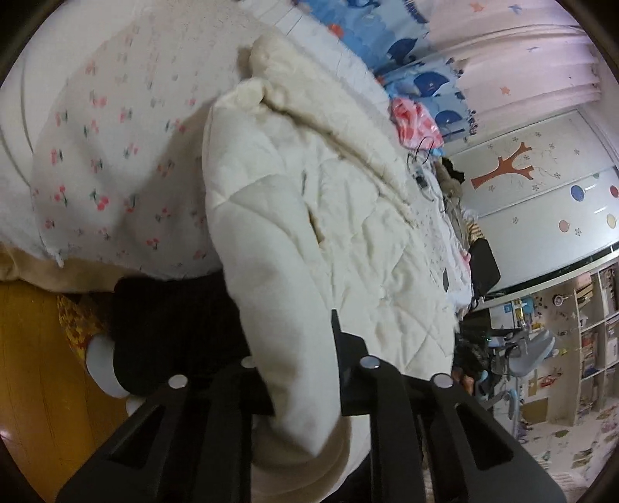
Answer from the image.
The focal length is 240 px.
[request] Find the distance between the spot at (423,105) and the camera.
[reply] 105.3 cm
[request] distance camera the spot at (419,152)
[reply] 107.1 cm
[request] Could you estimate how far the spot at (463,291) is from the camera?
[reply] 85.8 cm
